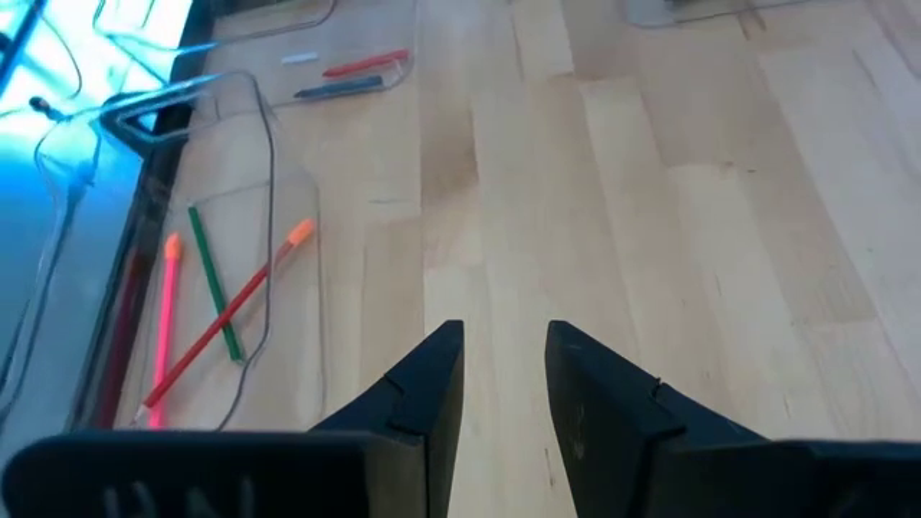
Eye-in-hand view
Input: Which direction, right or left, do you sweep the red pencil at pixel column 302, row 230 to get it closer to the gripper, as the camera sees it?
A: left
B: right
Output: B
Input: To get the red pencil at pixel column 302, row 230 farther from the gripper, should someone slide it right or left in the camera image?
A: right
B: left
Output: B
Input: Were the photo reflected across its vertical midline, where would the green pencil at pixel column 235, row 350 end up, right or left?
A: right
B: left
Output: A
